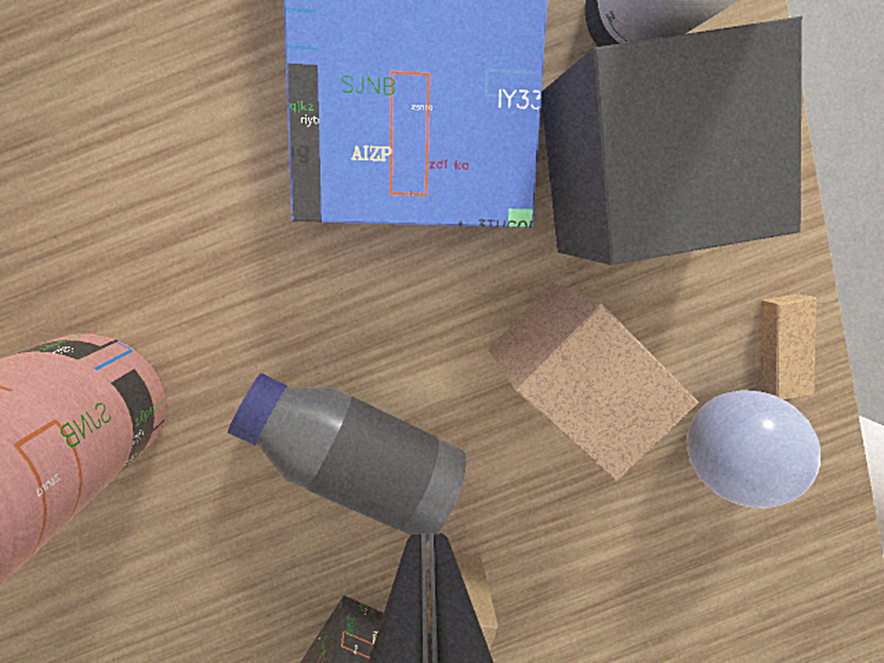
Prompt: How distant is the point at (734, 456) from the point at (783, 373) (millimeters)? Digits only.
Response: 63

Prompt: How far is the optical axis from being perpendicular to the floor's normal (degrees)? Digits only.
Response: 76

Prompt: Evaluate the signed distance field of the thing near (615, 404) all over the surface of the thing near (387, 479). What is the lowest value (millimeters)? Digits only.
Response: 43

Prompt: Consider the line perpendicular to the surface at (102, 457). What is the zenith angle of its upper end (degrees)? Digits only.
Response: 90

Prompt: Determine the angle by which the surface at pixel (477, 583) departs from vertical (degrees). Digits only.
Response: 0

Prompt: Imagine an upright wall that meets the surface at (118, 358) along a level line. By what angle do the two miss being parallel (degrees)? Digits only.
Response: 0

